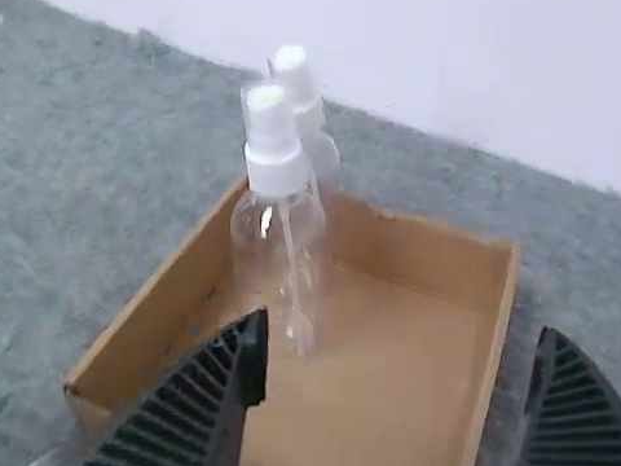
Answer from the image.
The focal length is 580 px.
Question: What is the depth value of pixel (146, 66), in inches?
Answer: Roughly 22.7 inches.

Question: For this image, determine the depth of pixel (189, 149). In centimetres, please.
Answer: Roughly 48.6 centimetres.

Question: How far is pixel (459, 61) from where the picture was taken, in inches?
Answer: Roughly 19.1 inches.

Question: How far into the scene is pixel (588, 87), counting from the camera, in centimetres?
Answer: Roughly 45.8 centimetres.

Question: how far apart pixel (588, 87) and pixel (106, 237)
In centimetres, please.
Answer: Roughly 38.5 centimetres.

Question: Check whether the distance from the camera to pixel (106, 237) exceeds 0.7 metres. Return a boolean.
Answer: False

